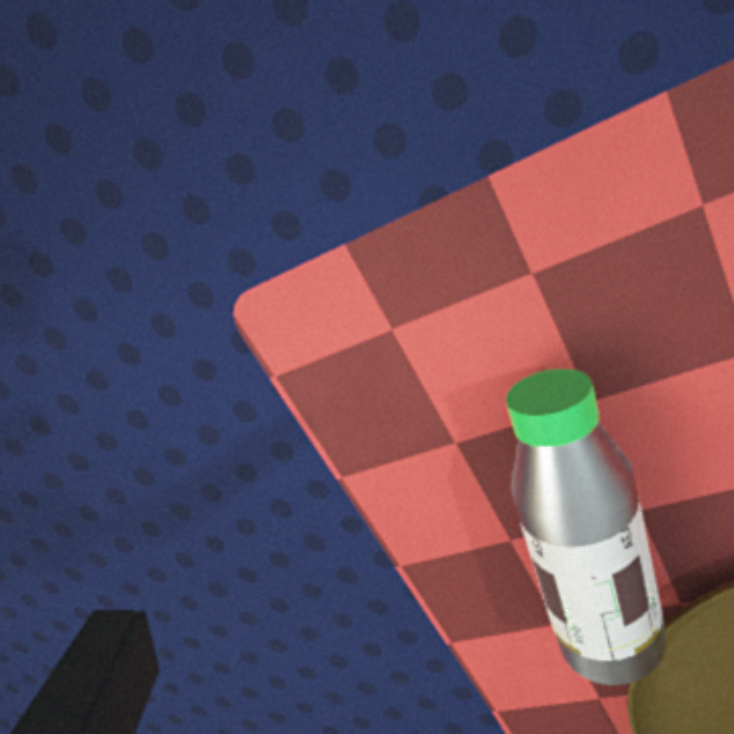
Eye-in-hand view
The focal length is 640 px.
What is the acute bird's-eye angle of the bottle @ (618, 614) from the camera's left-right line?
70 degrees

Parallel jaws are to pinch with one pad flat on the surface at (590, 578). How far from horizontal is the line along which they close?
88 degrees

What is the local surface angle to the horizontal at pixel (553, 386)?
90 degrees

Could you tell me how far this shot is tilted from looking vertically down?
33 degrees

